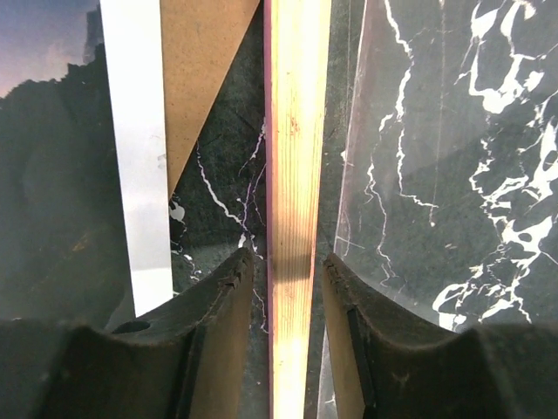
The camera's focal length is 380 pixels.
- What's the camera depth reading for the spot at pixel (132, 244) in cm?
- approx. 15 cm
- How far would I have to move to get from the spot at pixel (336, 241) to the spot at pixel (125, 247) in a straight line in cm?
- approx. 9 cm
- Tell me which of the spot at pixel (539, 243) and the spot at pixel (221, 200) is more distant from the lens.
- the spot at pixel (539, 243)
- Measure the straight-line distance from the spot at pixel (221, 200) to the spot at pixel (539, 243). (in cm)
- approx. 16 cm
